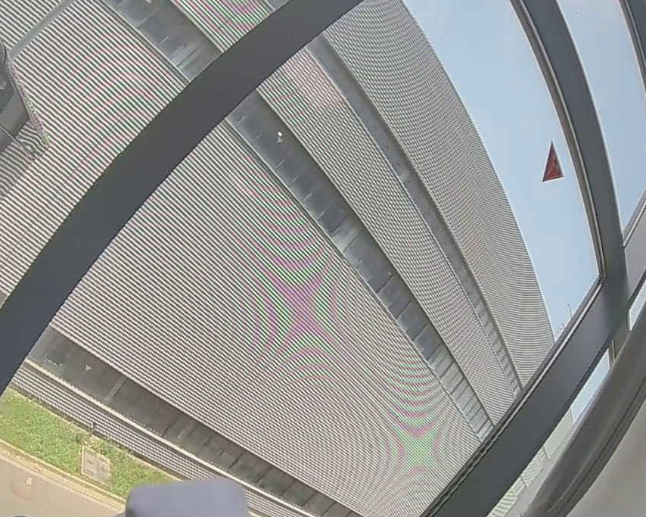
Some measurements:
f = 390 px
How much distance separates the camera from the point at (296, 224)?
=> About 31.5in.
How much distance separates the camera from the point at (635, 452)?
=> About 56.8in.
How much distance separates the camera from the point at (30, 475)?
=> About 20.5in.
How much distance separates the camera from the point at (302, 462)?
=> About 34.7in.
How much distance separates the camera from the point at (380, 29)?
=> About 33.4in.
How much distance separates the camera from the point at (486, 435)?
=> About 53.3in.
